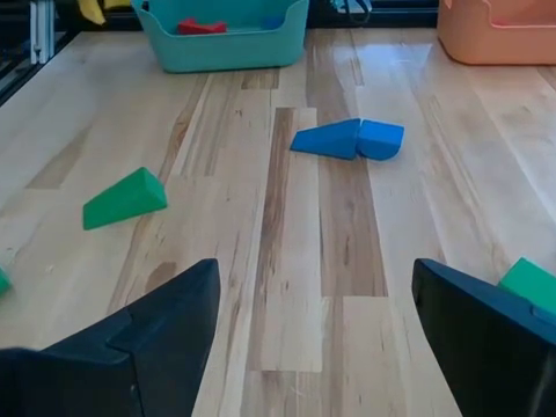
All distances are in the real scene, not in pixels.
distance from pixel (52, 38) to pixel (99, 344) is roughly 59.9 cm
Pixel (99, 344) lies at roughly 6.1 cm from the camera.
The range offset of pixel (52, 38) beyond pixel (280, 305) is 28.2 cm.
